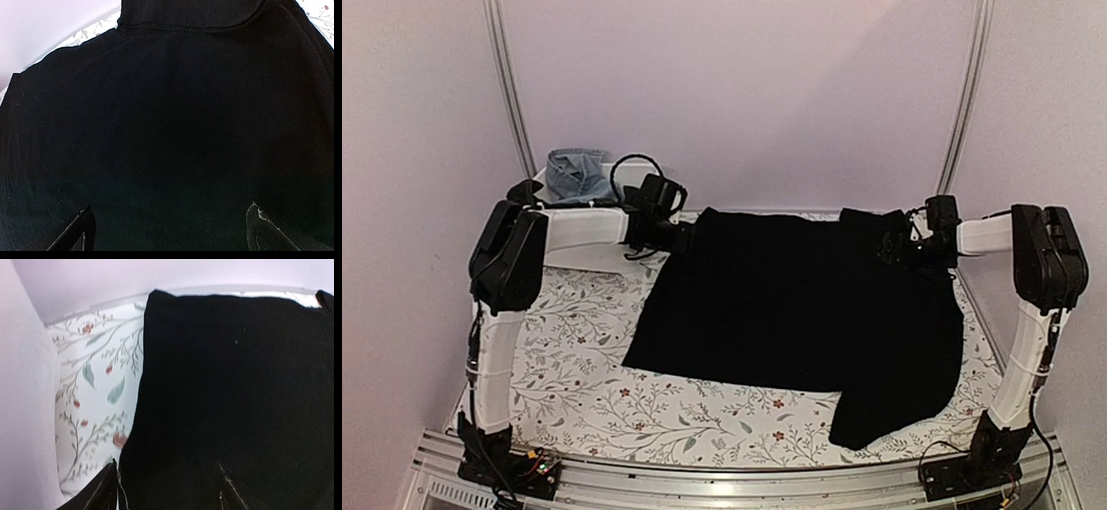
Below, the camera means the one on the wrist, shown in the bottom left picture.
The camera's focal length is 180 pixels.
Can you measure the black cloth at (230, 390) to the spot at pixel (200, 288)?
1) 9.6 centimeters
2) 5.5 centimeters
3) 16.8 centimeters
3

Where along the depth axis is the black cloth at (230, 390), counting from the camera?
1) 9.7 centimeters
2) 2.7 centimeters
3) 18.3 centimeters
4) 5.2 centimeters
3

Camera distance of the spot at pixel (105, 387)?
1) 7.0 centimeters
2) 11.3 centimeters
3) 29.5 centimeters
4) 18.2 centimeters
4

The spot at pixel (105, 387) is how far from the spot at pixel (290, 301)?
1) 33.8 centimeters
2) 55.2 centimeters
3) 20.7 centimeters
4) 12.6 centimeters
1

